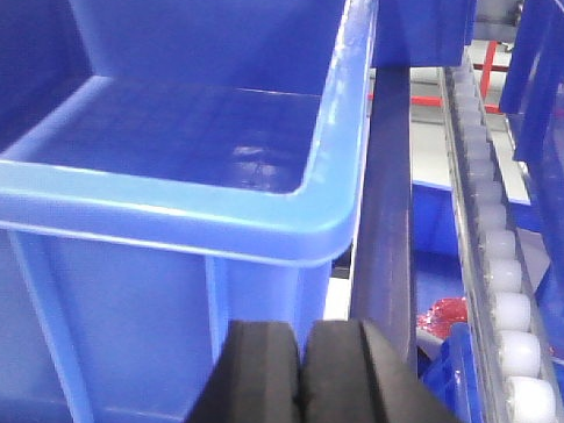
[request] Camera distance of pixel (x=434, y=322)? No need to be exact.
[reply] 102 cm
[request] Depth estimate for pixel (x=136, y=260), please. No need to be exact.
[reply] 19 cm
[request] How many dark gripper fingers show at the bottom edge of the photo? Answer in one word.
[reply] Two
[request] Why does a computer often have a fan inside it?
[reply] The fan moves air to carry heat away from parts like the processor.
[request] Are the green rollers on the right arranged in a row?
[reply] Yes, but they're white, not green.
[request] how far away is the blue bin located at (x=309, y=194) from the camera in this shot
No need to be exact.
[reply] 18 cm
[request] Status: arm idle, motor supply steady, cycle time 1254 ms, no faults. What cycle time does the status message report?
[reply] The reported cycle time is 1254 ms.
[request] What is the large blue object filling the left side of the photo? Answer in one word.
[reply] Bin
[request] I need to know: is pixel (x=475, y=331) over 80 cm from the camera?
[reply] Nope
